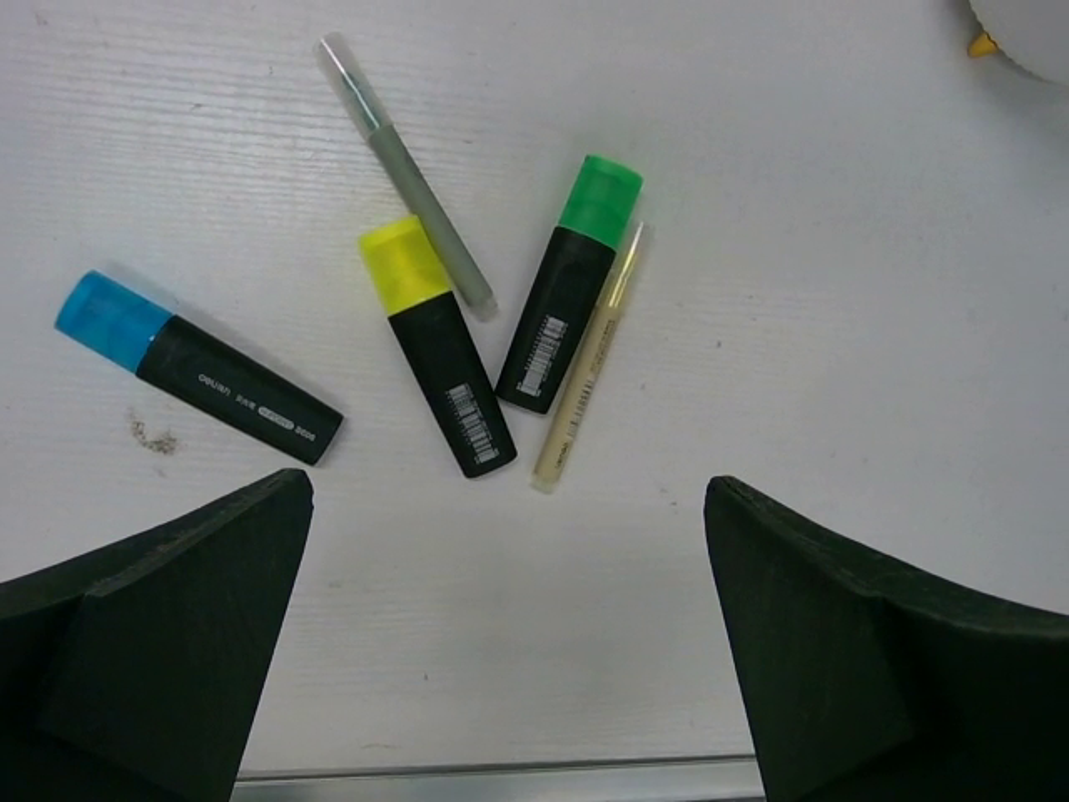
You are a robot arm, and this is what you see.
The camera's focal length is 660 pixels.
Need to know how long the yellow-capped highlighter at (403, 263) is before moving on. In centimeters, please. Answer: 10.3 cm
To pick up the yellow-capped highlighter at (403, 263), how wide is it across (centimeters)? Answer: 2.6 cm
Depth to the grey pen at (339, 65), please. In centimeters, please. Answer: 24.9 cm
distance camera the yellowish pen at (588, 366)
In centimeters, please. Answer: 26.9 cm
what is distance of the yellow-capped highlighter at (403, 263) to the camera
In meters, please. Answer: 0.249 m
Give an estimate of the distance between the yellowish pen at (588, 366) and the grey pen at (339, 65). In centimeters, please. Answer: 15.1 cm
